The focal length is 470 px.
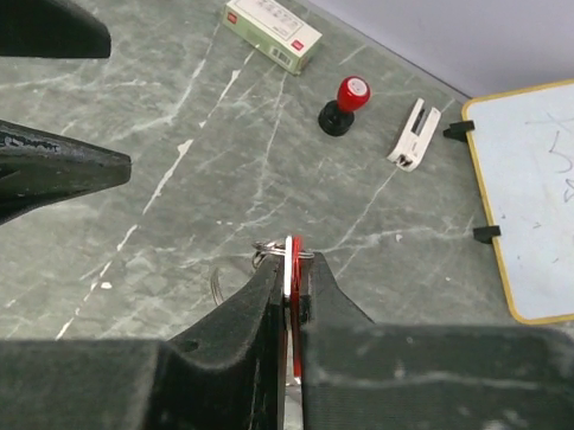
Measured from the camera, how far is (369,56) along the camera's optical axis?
63.8cm

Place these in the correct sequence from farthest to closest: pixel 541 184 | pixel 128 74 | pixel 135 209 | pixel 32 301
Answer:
pixel 541 184 → pixel 128 74 → pixel 135 209 → pixel 32 301

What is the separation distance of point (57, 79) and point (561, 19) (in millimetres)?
583

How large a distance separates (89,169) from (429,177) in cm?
51.7

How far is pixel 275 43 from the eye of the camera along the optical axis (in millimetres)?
555

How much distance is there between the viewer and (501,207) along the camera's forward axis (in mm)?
560

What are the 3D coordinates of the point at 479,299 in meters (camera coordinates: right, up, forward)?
(0.230, -0.101, 0.544)

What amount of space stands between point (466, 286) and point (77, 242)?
423 millimetres

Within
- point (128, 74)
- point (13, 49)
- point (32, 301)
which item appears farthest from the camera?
point (128, 74)

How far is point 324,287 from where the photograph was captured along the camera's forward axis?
10.6 centimetres

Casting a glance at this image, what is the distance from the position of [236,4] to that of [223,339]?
553mm

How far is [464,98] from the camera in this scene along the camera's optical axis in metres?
0.680

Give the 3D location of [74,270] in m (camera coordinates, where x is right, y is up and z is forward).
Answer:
(-0.190, -0.050, 0.431)

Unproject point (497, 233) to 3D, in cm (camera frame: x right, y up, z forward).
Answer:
(25.2, -2.3, 54.4)

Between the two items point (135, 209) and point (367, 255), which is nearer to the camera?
point (135, 209)

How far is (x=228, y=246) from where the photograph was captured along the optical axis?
479 millimetres

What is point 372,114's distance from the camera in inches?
23.66

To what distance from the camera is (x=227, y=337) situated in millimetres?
80

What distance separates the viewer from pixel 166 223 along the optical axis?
0.470 m

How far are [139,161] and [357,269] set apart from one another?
0.843ft

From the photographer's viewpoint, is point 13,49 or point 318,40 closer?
point 13,49

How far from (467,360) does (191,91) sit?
21.19 inches

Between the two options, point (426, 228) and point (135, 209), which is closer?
point (135, 209)
